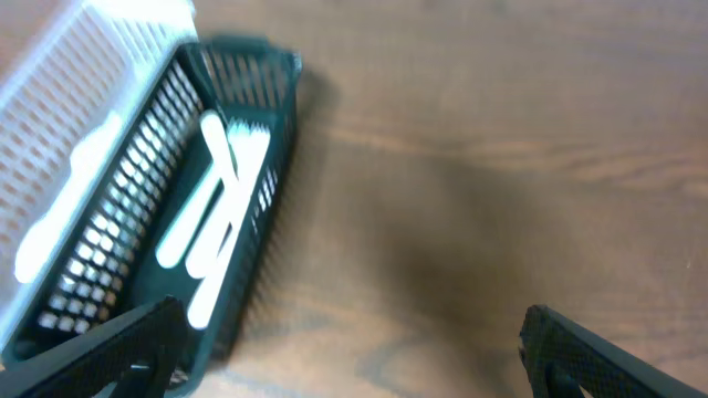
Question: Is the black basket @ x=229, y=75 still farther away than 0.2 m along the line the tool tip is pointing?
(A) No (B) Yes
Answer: B

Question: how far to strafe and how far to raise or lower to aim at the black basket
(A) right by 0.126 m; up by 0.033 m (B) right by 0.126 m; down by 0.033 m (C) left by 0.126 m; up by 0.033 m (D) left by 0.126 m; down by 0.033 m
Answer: C

